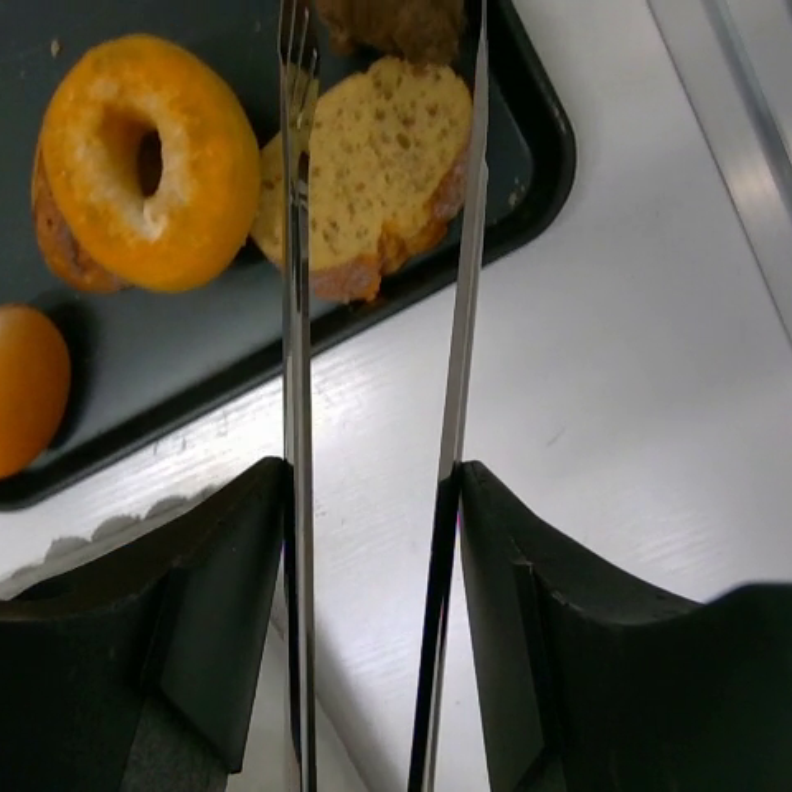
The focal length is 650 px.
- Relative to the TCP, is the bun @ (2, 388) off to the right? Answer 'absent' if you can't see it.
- nope
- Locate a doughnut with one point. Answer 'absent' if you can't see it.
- (147, 157)
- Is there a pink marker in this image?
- nope
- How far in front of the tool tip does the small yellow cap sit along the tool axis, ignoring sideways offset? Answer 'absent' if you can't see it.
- absent
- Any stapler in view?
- nope
